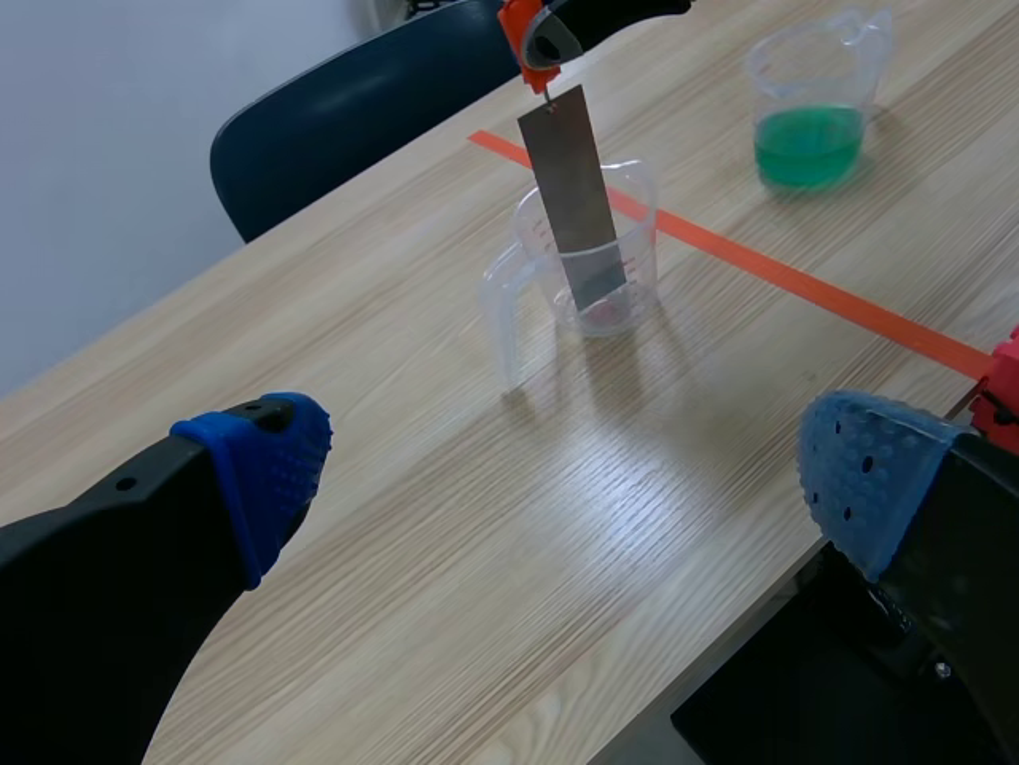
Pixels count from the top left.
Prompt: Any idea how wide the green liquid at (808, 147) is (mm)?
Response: Approx. 73 mm.

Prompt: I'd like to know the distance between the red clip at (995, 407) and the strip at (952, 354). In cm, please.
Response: Approx. 4.0 cm.

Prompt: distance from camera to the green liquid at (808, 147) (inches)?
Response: Approx. 17.7 in.

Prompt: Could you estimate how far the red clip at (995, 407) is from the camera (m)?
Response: Approx. 0.322 m.

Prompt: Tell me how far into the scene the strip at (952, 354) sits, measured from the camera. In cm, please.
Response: Approx. 35.0 cm.

